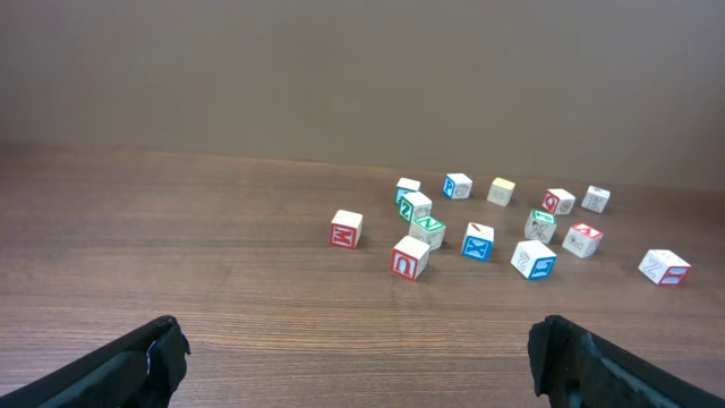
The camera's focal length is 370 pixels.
- What is the projected distance from the fingertips to the blue-printed cube @ <477, 248> along the approach direction?
- 11.3 inches.
- which way to nudge the arm for the blue-printed cube @ <477, 248>, left or right
- Right.
